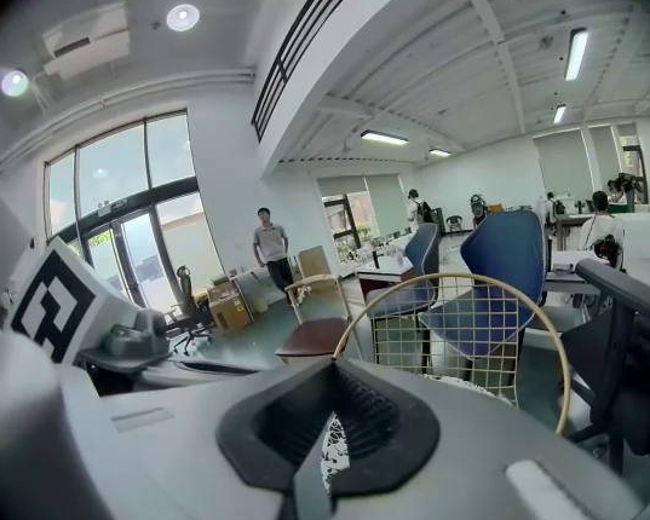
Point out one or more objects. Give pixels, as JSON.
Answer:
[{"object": "cushion", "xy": [326, 446]}, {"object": "wire chair", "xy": [466, 329]}, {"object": "black office chair", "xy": [646, 375]}]

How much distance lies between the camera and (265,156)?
2.818m

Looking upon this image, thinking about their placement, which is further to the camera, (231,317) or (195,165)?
(195,165)

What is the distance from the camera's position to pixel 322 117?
2316mm

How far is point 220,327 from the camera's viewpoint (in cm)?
234.6

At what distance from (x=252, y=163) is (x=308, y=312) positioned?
2988mm

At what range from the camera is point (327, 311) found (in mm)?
2407

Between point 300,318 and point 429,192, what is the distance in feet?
18.806

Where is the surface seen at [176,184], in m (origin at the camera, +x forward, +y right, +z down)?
(2.793, -2.776, -1.435)

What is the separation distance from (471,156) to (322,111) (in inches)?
169.70

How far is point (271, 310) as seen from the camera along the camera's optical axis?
2.878 m

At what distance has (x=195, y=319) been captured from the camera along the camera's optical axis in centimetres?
234.0

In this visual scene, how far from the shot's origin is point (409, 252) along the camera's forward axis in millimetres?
1106

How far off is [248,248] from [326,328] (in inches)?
108.21

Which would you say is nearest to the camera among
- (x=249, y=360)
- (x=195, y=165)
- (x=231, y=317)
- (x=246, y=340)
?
(x=249, y=360)

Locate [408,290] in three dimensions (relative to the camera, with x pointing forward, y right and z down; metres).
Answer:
(1.057, 0.519, 0.189)

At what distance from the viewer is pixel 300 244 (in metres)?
3.747

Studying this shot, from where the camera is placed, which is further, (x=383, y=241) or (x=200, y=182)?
(x=383, y=241)
